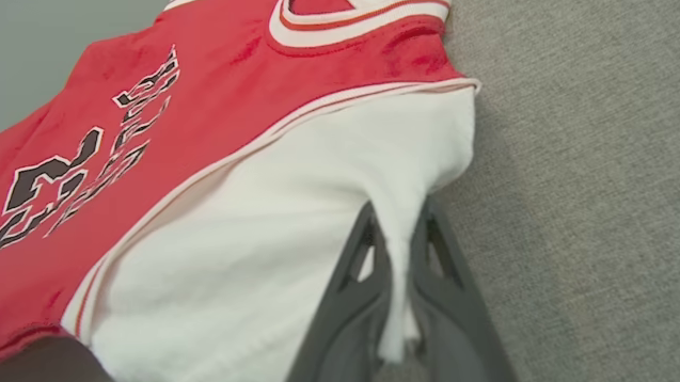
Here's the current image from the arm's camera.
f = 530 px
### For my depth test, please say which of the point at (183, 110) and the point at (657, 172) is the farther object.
point at (183, 110)

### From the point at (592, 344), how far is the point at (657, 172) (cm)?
5.6

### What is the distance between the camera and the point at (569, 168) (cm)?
16.6

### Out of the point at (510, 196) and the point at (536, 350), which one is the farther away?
point at (510, 196)

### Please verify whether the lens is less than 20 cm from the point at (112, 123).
Nope

